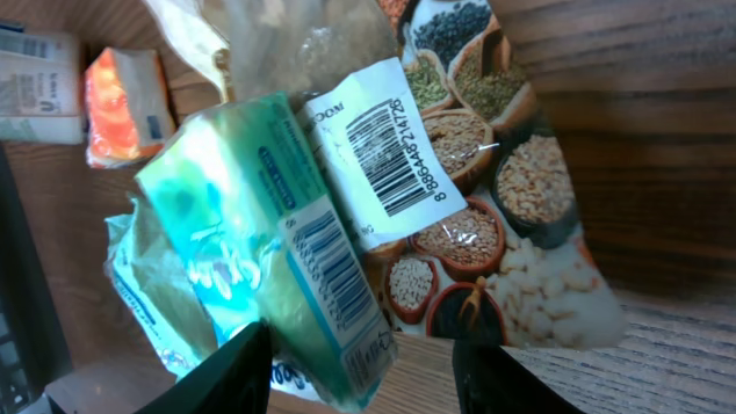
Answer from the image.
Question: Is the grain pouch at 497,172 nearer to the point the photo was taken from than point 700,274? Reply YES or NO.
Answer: YES

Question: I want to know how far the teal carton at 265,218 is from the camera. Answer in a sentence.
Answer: The camera depth at the teal carton at 265,218 is 8.2 centimeters.

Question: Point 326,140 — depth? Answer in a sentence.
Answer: The distance between the lens and point 326,140 is 8.8 centimeters.

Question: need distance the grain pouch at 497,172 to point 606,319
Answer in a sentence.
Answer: From the grain pouch at 497,172 to point 606,319 it is 3.2 centimeters.

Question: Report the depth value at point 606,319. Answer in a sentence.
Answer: From where the picture was taken, point 606,319 is about 6.6 centimeters away.

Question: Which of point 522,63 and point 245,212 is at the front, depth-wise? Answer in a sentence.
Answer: Measured from the camera, the closer of point 522,63 and point 245,212 is point 245,212.

